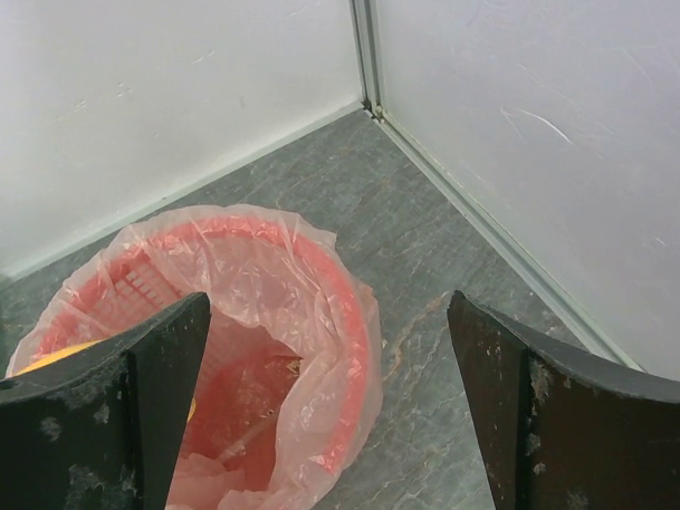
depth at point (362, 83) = 74.8 cm.
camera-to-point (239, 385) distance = 49.7 cm.
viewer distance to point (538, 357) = 9.0 cm.
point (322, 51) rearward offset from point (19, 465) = 61.6 cm.
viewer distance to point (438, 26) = 51.8 cm.
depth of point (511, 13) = 40.3 cm.
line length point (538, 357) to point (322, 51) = 68.0 cm.
